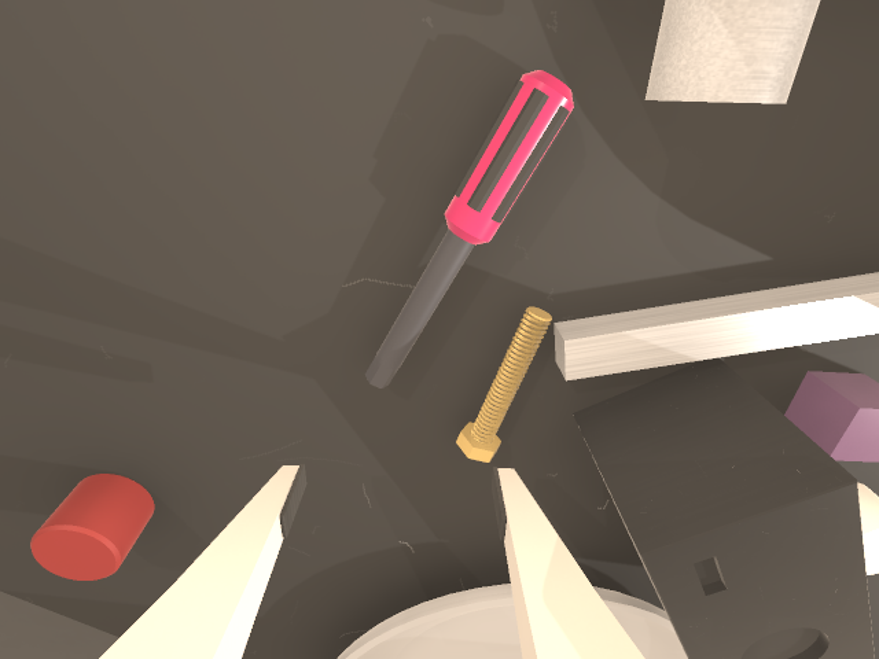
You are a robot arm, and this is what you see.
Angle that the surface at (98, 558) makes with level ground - 0 deg
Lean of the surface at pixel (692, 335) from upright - 90 deg
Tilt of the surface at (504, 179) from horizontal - 8 deg
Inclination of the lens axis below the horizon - 63 deg
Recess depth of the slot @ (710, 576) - 0.3 centimeters
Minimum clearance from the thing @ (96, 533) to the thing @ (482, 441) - 13.9 centimeters
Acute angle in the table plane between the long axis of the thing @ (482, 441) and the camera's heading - 23 deg
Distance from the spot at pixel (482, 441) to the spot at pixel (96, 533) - 15.3 centimeters
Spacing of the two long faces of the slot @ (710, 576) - 0.7 centimeters
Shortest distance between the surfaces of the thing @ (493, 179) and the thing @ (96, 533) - 11.9 centimeters
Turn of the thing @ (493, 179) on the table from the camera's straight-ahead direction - 34 deg
